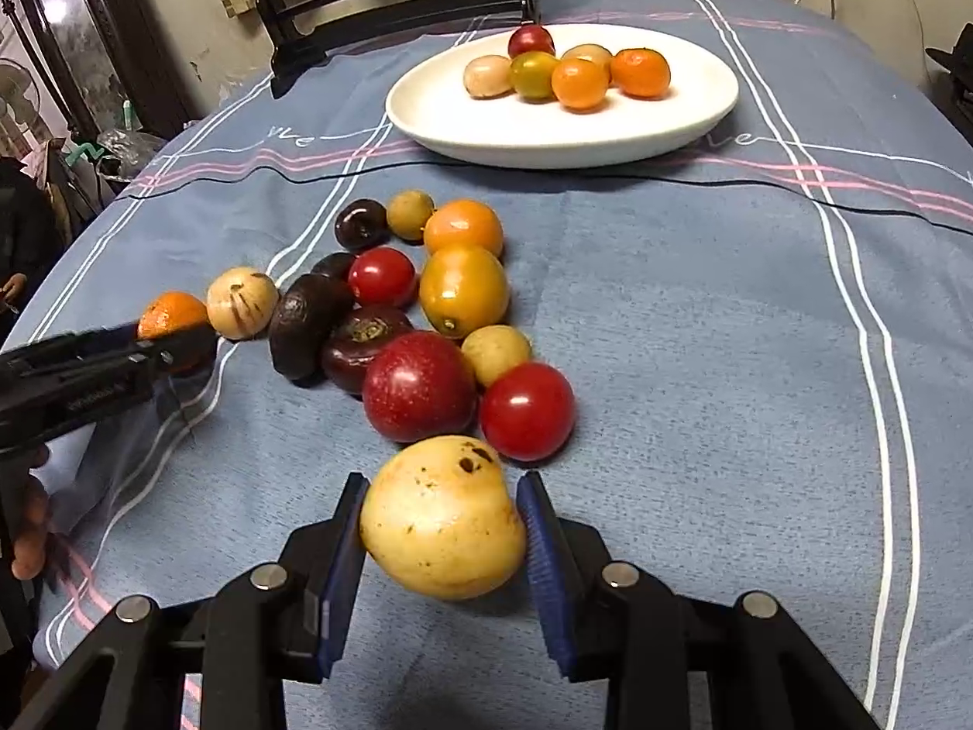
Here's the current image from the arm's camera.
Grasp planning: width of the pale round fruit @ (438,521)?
Probably around 3.4 cm.
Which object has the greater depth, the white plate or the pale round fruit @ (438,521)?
I'd go with the white plate.
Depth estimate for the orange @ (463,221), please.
20.9 cm or so.
